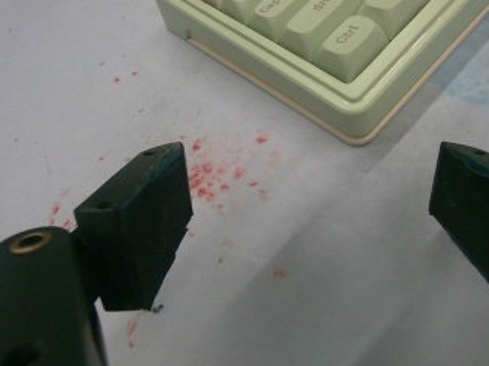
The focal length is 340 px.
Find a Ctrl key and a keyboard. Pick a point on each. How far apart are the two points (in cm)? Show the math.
Ctrl key: pixel (355, 42), depth ~ 11.4 cm
Keyboard: pixel (342, 57), depth ~ 11.3 cm
Gap in the image plane ~ 0.7 cm
Depth gap = 11.4 - 11.3 = 0.1 cm
Total distance = sqrt(gap in the image plane**2 + depth gap**2) = sqrt(0.7**2 + 0.1**2) = 0.7 cm
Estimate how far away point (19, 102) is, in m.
0.21
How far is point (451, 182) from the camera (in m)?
0.09
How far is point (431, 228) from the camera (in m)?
0.11
